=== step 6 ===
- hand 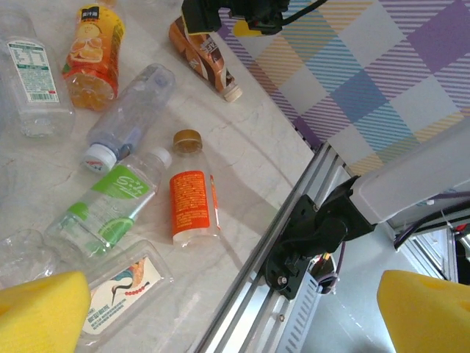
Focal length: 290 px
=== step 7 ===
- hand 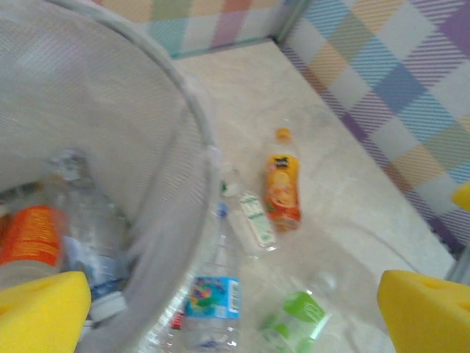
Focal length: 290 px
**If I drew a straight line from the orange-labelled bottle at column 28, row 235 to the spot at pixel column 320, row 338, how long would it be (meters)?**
0.426 meters.

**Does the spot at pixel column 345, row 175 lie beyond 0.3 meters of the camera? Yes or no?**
Yes.

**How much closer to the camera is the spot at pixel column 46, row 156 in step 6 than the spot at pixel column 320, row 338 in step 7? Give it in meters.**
0.131 meters.

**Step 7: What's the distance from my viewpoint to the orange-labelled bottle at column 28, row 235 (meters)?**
0.283 meters.

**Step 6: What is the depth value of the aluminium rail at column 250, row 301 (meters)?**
0.397 meters.

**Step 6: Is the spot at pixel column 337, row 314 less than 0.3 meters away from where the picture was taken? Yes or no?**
No.

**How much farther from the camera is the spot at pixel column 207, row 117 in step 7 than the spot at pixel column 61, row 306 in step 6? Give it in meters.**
0.121 meters.

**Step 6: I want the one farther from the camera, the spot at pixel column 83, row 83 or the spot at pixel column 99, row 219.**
The spot at pixel column 83, row 83.

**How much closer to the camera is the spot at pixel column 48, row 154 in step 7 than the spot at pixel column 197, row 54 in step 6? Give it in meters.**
0.161 meters.

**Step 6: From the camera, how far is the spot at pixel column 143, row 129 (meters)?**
0.358 meters.

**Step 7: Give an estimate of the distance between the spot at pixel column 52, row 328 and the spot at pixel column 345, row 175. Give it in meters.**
0.646 meters.

